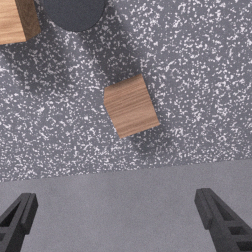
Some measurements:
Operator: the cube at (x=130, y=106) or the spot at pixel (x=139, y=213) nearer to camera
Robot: cube at (x=130, y=106)
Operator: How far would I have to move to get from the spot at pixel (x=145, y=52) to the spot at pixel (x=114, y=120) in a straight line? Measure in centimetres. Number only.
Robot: 6.4
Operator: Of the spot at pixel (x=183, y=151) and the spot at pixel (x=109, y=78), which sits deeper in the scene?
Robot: spot at pixel (x=183, y=151)
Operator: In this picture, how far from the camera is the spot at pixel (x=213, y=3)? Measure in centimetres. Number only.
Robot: 19.2
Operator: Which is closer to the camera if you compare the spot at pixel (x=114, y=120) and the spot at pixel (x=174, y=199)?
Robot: spot at pixel (x=114, y=120)
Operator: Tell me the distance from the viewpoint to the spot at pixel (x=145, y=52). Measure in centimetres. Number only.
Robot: 20.8
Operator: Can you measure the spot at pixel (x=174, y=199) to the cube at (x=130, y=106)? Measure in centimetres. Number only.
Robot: 139.1
